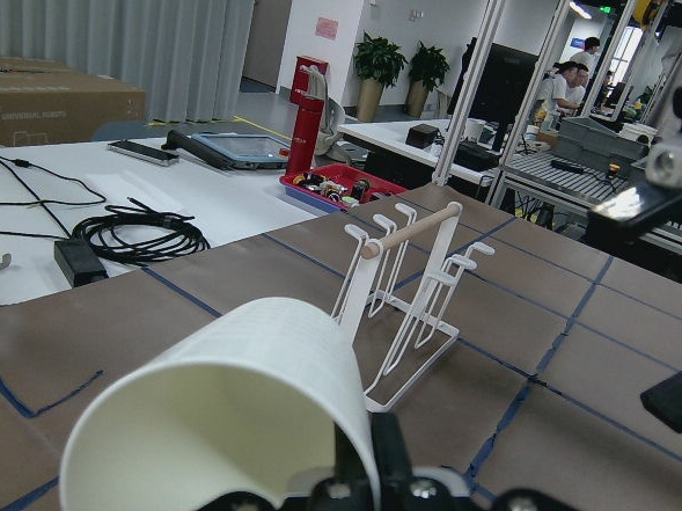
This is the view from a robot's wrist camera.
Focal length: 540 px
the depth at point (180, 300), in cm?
About 66 cm.
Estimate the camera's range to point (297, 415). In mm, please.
About 196 mm.
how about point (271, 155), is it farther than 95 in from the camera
No.
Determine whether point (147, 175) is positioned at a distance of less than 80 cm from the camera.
No.
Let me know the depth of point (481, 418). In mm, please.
About 605 mm.
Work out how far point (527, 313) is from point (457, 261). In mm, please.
About 334 mm.
